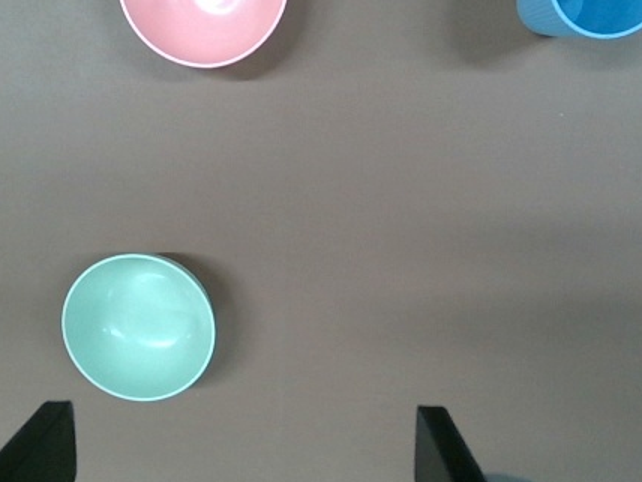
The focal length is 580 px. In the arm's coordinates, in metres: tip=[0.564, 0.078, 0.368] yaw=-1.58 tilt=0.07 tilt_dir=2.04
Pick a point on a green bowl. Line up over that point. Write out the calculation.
Green bowl: pixel (137, 313)
Going straight down, the gripper lands at: (299, 210)
Error right in the picture ≈ -0.158 m
Error up in the picture ≈ -0.099 m
Picture right, in the arm's axes = (cos(yaw), sin(yaw)) = (cos(-1.58), sin(-1.58)) = (-0.009, -1.000)
Picture up, in the arm's axes = (-sin(yaw), cos(yaw)) = (1.000, -0.009)
Move = error right × picture right + error up × picture up = -0.158 × (-0.009, -1.000) + (-0.099) × (1.000, -0.009) = (-0.098, 0.159) m
Target = tip + move = (0.564, 0.078) + (-0.098, 0.159) = (0.466, 0.237) m
Distance to move = √((-0.098)² + 0.159²) = 0.187 m
Lined up before moving (within 0.02 m)? 0.187 ≥ 0.02, so no
